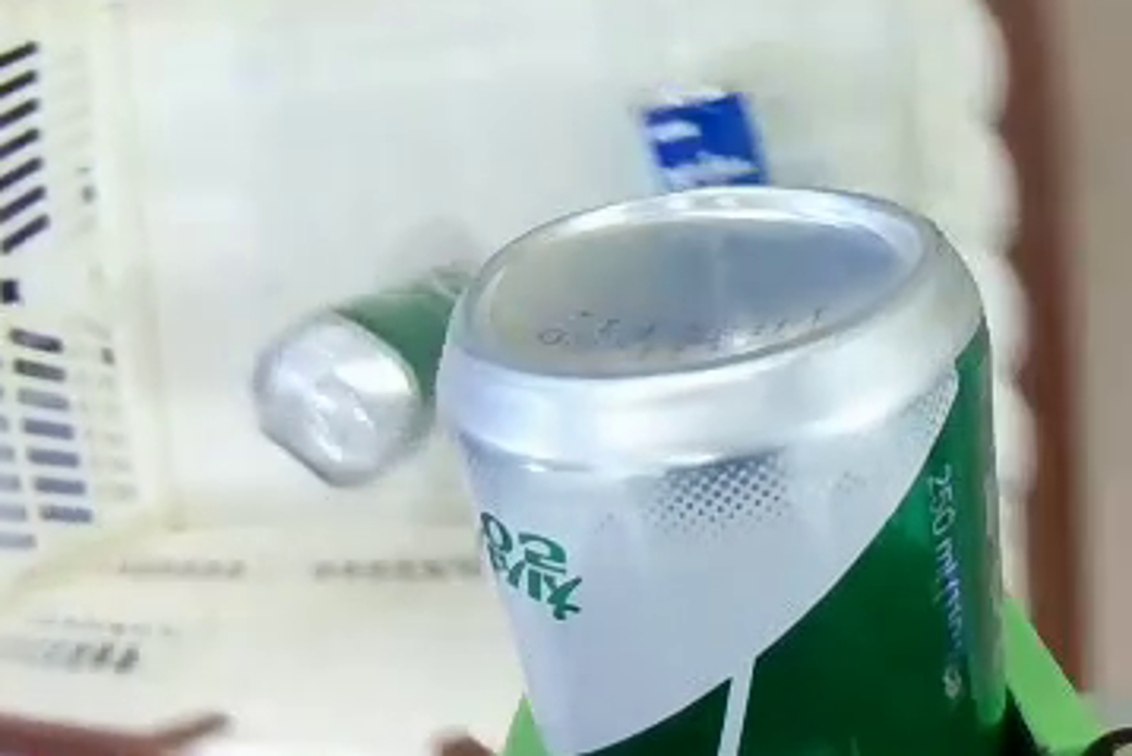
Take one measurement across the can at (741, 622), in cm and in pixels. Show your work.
Actual size ~ 4.6 cm
Endpoints: (518, 636), (997, 608)
Size in the image = sqrt((997 - 518)**2 + (636 - 608)**2) = 480 px
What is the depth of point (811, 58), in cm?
41.0
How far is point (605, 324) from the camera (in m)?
0.097
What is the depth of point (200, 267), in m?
0.440
